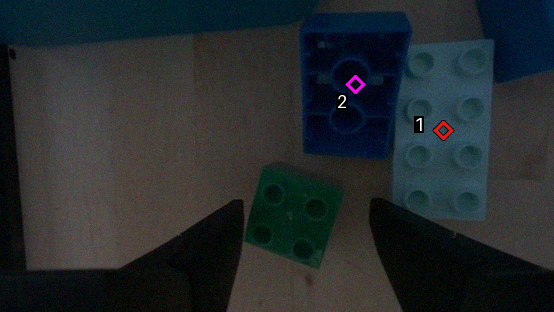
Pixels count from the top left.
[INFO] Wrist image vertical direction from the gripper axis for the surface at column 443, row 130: up
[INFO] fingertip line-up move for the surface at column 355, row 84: right: 1 inch / up: 2 inches
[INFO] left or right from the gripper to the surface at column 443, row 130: right
